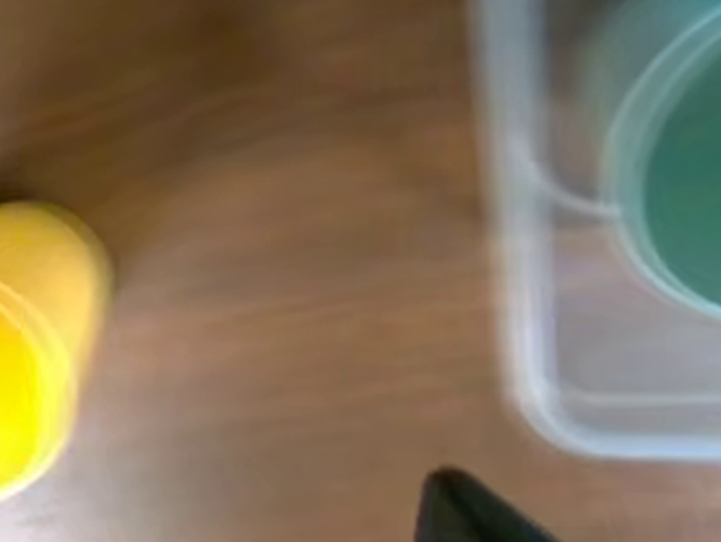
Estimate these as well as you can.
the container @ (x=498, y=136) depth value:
280 mm
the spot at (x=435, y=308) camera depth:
304 mm
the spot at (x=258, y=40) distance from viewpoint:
268 mm
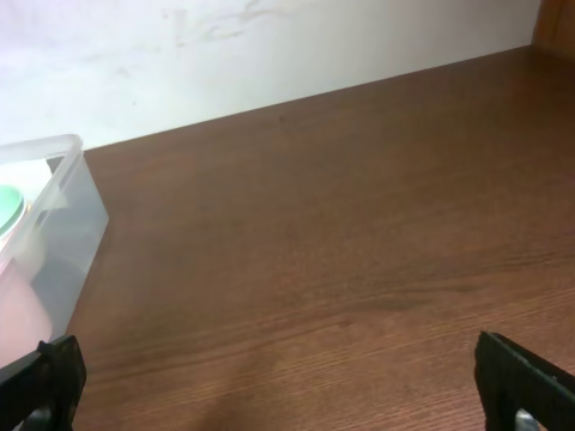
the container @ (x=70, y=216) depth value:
334 mm
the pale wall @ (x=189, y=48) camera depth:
536 mm
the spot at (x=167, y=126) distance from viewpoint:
591 mm
